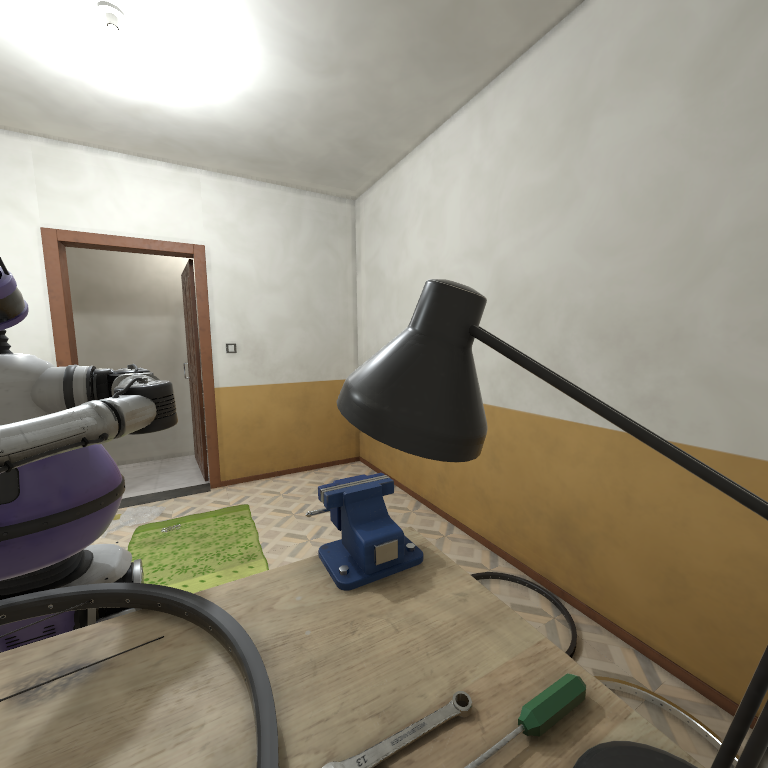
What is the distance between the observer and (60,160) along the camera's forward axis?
245.7cm

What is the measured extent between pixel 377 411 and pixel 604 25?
6.795 feet

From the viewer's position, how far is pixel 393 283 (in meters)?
2.978

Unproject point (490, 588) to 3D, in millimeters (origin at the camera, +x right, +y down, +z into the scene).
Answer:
(556, 1067, 1830)

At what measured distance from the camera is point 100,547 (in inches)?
42.26

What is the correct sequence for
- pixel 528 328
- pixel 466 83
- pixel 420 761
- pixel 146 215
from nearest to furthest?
pixel 420 761 < pixel 528 328 < pixel 466 83 < pixel 146 215

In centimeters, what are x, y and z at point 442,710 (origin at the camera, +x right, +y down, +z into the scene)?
(6.3, 35.1, 37.7)

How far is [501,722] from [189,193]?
3552 millimetres

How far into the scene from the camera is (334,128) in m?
2.338

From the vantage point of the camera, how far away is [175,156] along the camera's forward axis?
2.665 metres

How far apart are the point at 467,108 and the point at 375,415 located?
2540 millimetres

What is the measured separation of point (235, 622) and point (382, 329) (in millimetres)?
2858

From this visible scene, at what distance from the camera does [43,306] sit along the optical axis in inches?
97.98

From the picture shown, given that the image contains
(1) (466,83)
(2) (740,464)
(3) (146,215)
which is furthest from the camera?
(3) (146,215)

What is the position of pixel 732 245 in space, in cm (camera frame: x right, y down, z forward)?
(112.1, -44.6, 112.8)

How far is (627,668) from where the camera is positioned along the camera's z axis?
137.6 centimetres

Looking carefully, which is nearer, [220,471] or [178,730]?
[178,730]

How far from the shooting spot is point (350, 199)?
3498 mm

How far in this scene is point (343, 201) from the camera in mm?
3465

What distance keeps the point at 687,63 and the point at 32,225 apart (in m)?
3.672

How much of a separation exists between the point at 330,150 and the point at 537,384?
2251mm

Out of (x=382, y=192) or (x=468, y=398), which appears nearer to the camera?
(x=468, y=398)

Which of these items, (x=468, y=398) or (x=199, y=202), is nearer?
(x=468, y=398)
